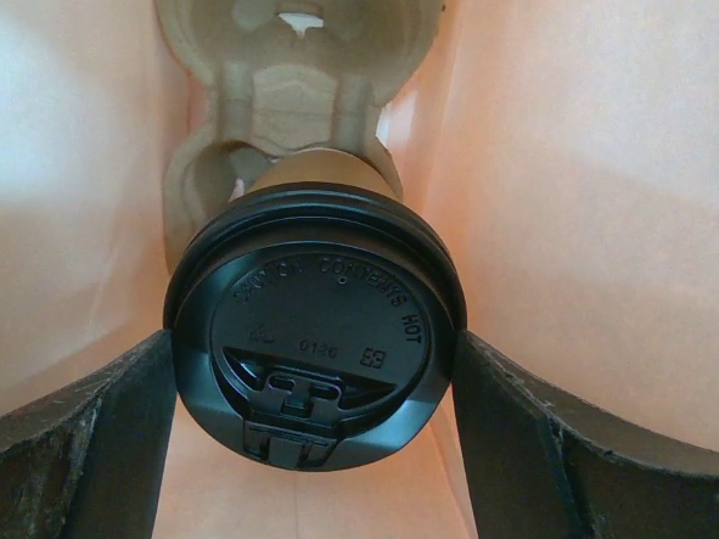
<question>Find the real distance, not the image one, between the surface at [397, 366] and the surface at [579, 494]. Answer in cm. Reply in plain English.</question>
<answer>roughly 6.9 cm</answer>
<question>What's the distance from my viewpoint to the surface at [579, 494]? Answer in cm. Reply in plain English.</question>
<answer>About 7.5 cm.</answer>
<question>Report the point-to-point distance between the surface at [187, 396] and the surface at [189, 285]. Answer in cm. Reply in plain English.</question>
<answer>About 3.3 cm apart.</answer>
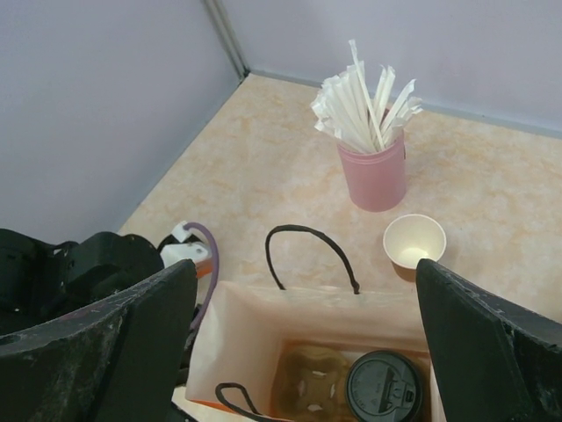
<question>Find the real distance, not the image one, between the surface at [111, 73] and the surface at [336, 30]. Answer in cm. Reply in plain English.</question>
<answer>roughly 46.3 cm</answer>
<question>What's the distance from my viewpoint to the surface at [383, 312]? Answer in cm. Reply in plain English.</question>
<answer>About 37.8 cm.</answer>
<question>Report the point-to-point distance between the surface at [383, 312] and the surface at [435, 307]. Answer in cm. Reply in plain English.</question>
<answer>About 27.2 cm apart.</answer>
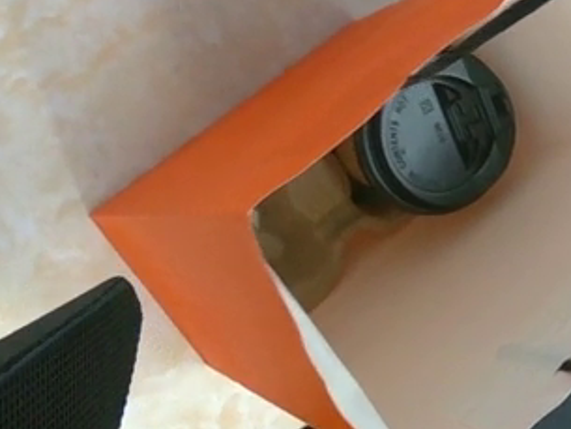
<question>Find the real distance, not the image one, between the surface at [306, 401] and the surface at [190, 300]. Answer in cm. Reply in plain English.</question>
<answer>roughly 10.6 cm</answer>
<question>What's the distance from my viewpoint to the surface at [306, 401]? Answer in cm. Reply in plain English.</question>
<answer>About 29.0 cm.</answer>
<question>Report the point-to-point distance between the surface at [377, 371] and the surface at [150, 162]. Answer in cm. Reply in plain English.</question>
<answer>About 19.8 cm apart.</answer>
